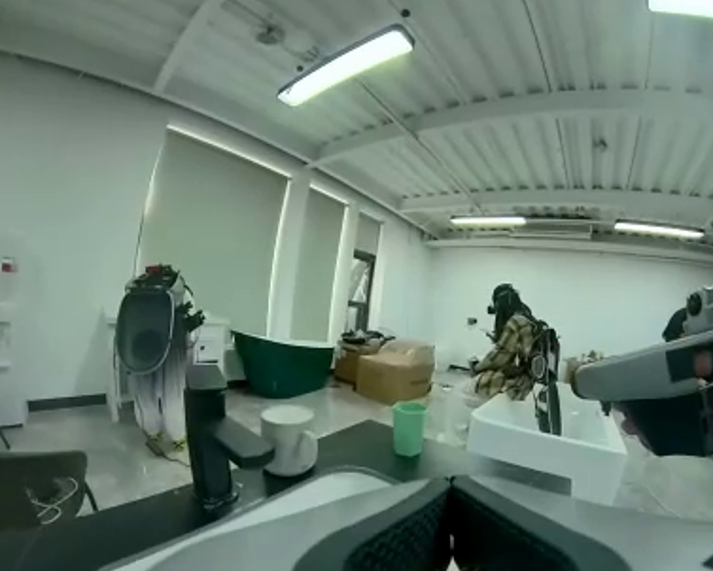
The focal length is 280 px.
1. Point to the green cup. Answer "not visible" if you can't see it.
(407,426)
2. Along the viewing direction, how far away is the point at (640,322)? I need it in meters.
3.01 metres.
